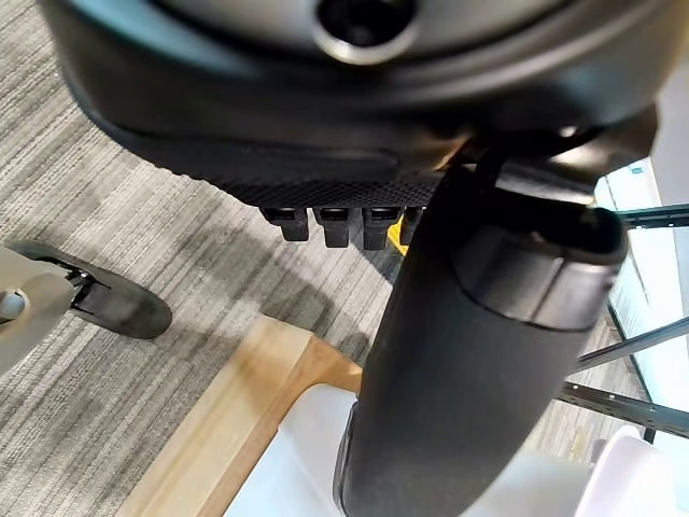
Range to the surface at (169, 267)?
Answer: 20.0 inches
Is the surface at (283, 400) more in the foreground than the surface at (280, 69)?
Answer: no
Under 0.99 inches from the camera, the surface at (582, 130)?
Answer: no
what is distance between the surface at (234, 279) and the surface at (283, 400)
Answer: 9.6 inches
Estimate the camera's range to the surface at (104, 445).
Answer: 18.4 inches
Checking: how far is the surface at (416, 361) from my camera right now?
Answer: 2.8 inches
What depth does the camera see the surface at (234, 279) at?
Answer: 21.8 inches
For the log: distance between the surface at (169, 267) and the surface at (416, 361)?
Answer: 21.0 inches
